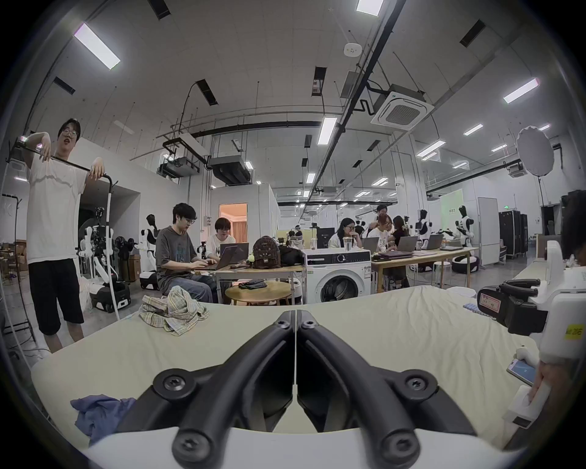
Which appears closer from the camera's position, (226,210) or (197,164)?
(197,164)

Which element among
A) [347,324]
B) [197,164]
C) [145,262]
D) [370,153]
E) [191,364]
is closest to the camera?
[191,364]

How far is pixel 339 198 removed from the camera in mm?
8672

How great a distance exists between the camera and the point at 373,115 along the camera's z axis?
282.1 cm

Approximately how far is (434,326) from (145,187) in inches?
233.36

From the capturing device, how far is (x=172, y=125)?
138.07 inches

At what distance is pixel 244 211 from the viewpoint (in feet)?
20.759

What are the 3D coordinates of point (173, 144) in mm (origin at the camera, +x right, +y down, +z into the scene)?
(-3635, -2750, 4001)

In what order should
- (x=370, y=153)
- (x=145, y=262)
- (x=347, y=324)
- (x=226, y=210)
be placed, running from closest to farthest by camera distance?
1. (x=347, y=324)
2. (x=145, y=262)
3. (x=226, y=210)
4. (x=370, y=153)

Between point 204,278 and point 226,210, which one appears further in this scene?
point 226,210

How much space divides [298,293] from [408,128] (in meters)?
3.965

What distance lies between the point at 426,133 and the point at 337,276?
7414 mm

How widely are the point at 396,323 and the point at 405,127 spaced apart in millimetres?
3979

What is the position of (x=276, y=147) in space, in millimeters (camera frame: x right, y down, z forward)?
(-749, -3929, 7197)

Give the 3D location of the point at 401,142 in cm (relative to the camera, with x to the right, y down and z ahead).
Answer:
(441.8, -376.5, 555.1)

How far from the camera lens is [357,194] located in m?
8.436

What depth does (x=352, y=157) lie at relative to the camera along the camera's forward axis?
25.958ft

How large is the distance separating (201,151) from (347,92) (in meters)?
4.515

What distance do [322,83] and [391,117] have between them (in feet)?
7.935

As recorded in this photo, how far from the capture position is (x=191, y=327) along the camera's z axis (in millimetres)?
637

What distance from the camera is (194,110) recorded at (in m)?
4.100

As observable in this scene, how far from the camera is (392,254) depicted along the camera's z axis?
148.0 cm

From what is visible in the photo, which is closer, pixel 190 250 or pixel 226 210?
pixel 190 250
